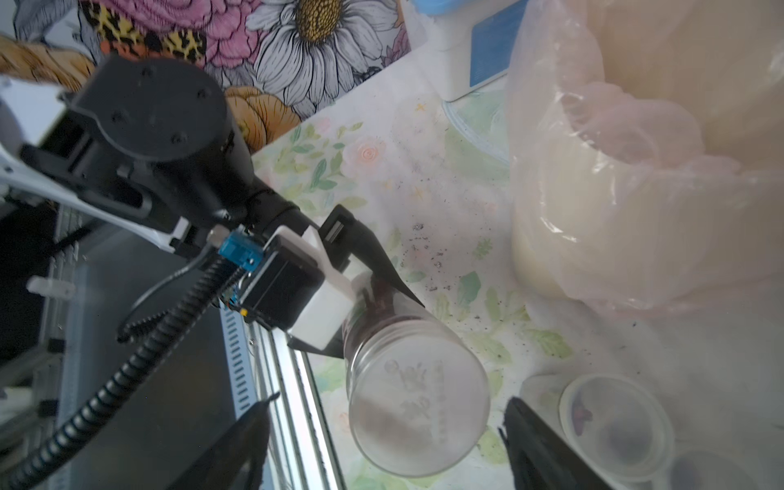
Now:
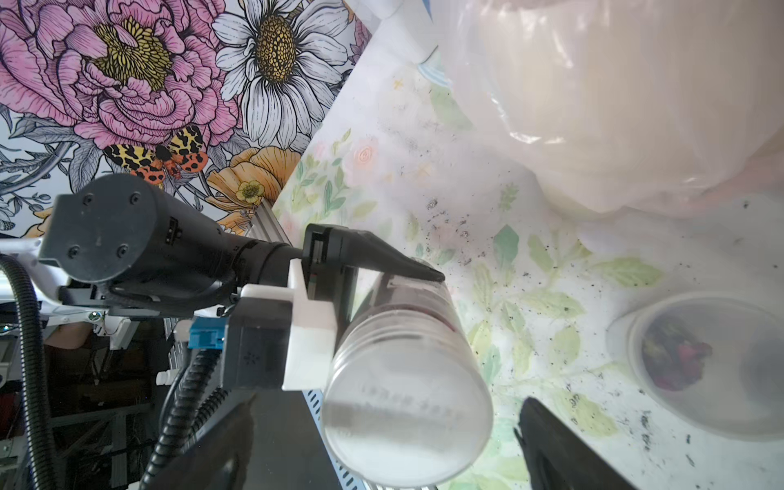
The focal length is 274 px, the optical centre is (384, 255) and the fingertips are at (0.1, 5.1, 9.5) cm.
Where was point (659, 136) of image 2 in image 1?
[633, 267]
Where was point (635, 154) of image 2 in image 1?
[613, 272]
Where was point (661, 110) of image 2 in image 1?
[644, 254]
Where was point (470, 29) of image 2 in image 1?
[554, 138]
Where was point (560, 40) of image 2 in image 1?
[615, 184]
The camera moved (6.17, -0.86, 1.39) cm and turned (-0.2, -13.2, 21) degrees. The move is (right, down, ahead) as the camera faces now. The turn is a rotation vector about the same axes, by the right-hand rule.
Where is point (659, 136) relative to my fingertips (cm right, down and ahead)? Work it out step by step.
Same point in image 1: (633, 267)
Lens distortion: small
Corrected for the turn = (633, 267) rotated by (0.2, 13.2, -21) degrees = (763, 139)
Shift in x = 763 - 659 = 104 px
Pixels from centre = 763 - 384 = 379 px
Depth = (focal length * move right - pixels from centre * move ahead) / shift = (274 * 6.17 - 379 * 1.39) / 104 = (1690.58 - 526.81) / 104 = 1163.77 / 104 = 11.2 cm
Right of the camera ≈ 11.2 cm
Down from the camera ≈ -4.6 cm
From the fingertips = (right, down, depth) - fingertips = (11.2, -4.6, 11.2) - (0.1, 5.1, 9.5) = (11.1, -9.7, 1.7) cm
Would closing now pinch that exact spot? no
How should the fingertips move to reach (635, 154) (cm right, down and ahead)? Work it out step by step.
Same point in image 1: (613, 272)
Lens distortion: small
Corrected for the turn = (613, 272) rotated by (0.2, 13.2, -21) degrees = (734, 156)
Shift in x = 734 - 635 = 99 px
Pixels from centre = 734 - 384 = 350 px
Depth = (focal length * move right - pixels from centre * move ahead) / shift = (274 * 6.17 - 350 * 1.39) / 99 = (1690.58 - 486.5) / 99 = 1204.08 / 99 = 12.2 cm
Right of the camera ≈ 11.2 cm
Down from the camera ≈ -4.2 cm
From the fingertips = (right, down, depth) - fingertips = (11.2, -4.2, 12.2) - (0.1, 5.1, 9.5) = (11.1, -9.3, 2.7) cm
Would closing now pinch that exact spot? no
